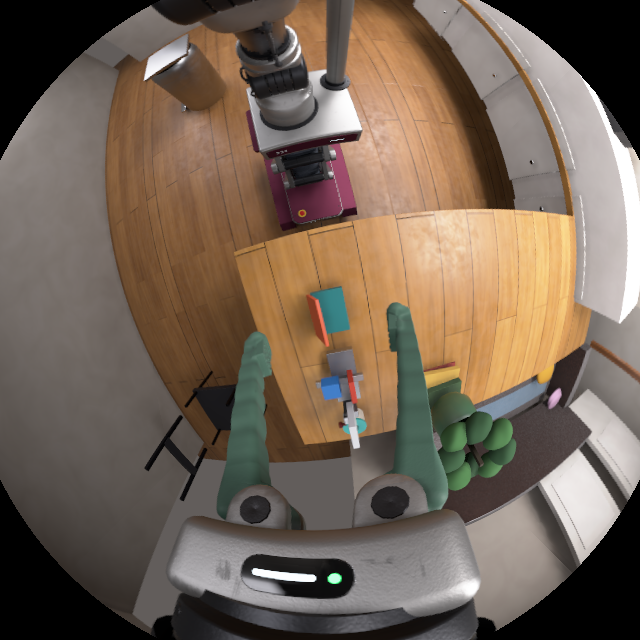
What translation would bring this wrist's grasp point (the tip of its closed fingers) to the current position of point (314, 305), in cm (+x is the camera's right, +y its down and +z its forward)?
(-2.0, -4.8, 41.1)

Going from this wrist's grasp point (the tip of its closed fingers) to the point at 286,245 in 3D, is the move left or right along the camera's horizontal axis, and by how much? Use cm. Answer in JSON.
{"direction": "left", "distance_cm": 10.9}

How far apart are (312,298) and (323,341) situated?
129 mm

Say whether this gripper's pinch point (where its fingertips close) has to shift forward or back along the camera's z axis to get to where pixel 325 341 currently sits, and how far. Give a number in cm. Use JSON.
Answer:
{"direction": "forward", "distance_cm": 43.0}

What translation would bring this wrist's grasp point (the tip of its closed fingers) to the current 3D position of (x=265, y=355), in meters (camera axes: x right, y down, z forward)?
(-0.042, 0.015, -0.032)

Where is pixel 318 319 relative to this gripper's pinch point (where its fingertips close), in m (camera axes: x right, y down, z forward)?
(-0.010, -0.010, 0.419)

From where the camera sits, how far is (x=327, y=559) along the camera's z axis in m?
0.019

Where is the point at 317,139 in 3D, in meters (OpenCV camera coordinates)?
(-0.007, -0.496, 0.447)

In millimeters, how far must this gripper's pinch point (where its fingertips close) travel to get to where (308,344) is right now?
582

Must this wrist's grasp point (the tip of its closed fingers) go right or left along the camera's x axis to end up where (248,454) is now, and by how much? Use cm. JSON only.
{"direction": "left", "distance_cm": 3.1}

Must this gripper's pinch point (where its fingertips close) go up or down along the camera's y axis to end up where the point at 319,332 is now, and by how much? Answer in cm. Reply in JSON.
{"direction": "down", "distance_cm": 2.8}

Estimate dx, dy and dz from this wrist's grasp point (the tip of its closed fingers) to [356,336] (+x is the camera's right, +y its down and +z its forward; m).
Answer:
(0.120, 0.048, 0.560)

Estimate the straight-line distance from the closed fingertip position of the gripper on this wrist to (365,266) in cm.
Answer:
52.6

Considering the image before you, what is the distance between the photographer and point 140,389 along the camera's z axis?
1.708 metres

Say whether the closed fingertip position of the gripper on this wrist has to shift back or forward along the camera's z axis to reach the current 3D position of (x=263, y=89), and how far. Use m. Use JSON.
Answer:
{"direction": "forward", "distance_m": 0.071}

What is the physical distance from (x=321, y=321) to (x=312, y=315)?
0.075 metres

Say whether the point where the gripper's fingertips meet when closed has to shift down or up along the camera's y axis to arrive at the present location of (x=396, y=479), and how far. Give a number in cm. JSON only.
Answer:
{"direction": "down", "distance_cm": 3.2}

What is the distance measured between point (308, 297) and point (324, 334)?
119mm

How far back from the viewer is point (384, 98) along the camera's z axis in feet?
3.455

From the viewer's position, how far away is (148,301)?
1.733 m
